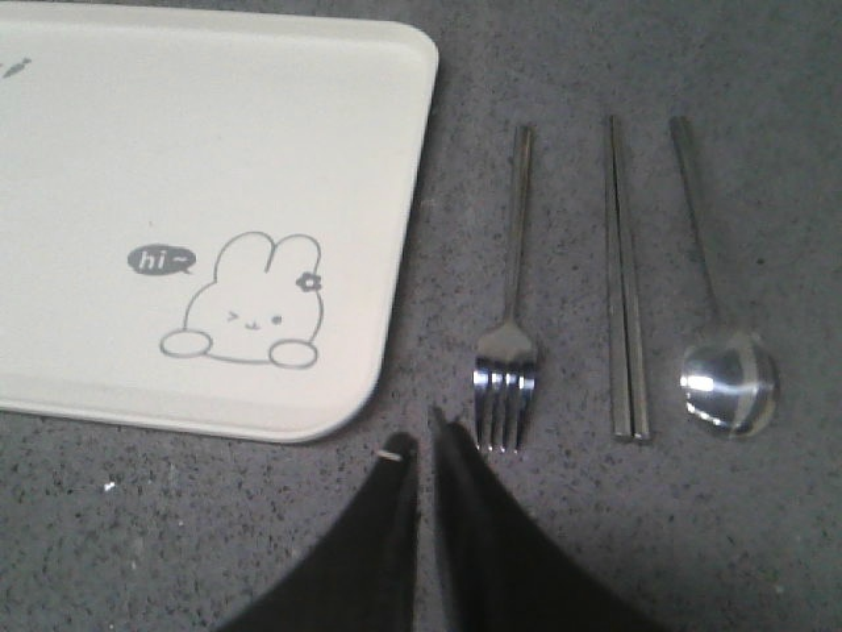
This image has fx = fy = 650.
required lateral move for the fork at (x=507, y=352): right
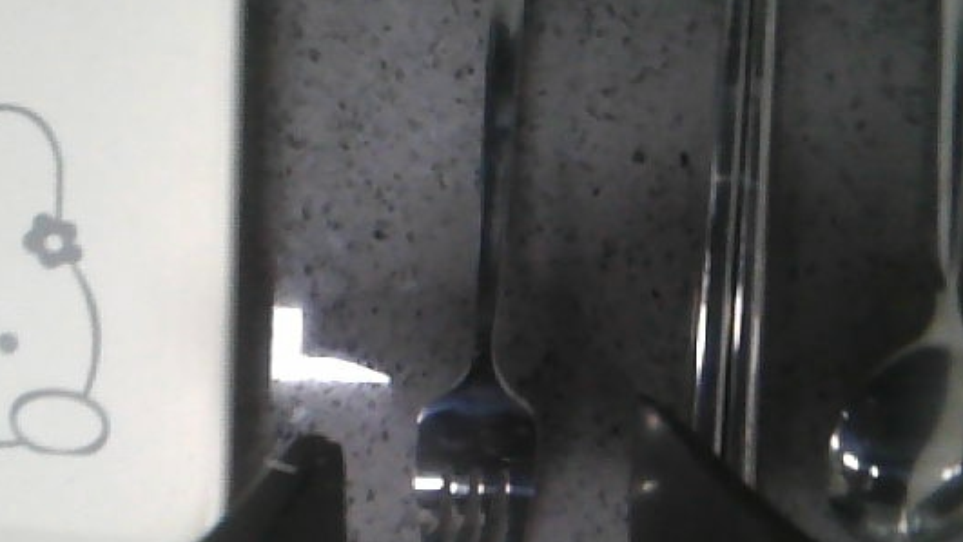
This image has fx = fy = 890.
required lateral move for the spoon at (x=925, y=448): right
